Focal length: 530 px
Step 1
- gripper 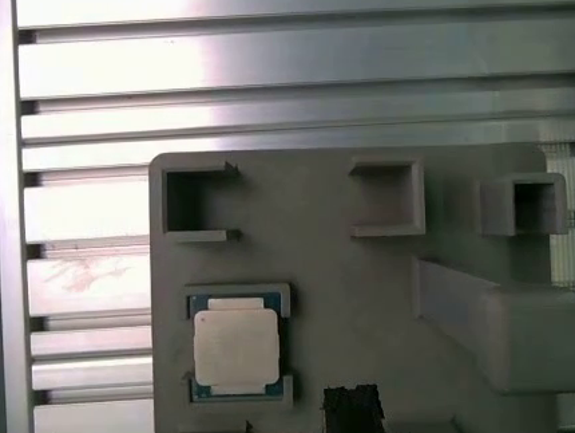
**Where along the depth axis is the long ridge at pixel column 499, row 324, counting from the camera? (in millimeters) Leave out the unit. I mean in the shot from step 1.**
148

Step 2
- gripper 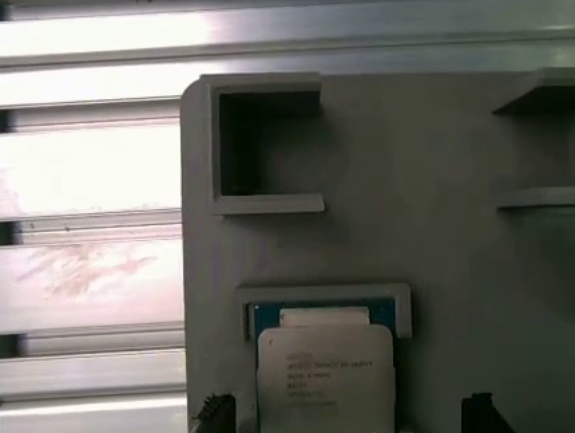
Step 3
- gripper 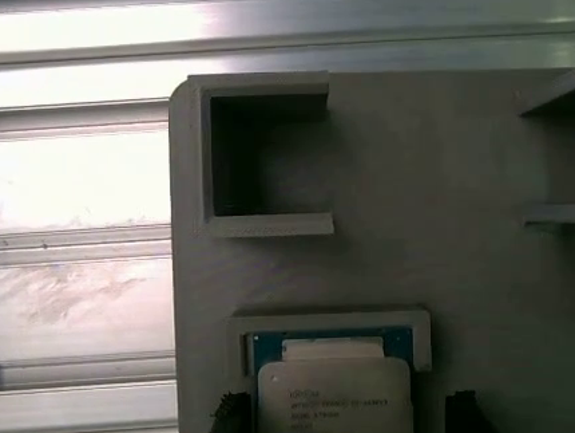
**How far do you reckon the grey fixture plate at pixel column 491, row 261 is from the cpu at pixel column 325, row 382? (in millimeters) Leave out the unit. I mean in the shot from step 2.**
70

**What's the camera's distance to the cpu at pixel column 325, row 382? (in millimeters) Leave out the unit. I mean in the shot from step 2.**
167

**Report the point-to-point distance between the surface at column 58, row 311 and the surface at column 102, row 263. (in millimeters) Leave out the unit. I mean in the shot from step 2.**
23

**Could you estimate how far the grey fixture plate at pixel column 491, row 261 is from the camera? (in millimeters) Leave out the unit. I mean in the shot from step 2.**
180

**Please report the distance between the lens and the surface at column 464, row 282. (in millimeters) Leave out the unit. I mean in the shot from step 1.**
195

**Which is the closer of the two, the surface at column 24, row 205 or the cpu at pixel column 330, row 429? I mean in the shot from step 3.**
cpu at pixel column 330, row 429

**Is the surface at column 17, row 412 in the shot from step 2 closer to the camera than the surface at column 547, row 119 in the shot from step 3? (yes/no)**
no

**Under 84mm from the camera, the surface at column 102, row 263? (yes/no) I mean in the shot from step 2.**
no

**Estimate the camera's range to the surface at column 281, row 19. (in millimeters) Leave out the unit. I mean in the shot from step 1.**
294

